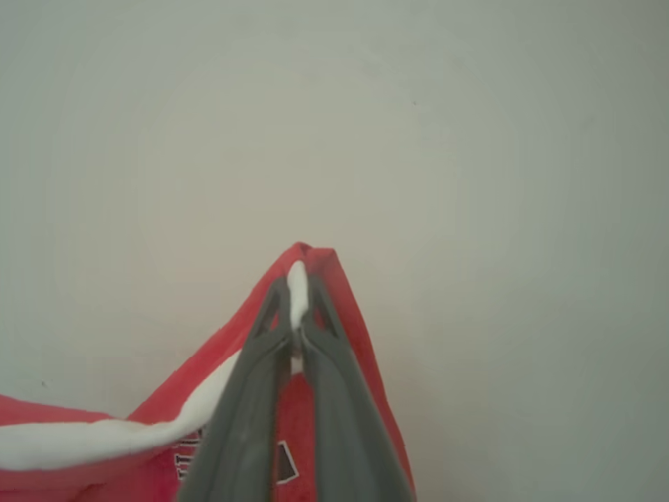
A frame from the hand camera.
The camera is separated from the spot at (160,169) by 31.1 cm.
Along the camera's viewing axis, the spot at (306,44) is 28.1 cm out.
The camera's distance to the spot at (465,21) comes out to 26.3 cm.
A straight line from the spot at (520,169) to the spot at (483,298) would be 9.2 cm long.
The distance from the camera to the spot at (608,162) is 22.5 cm.
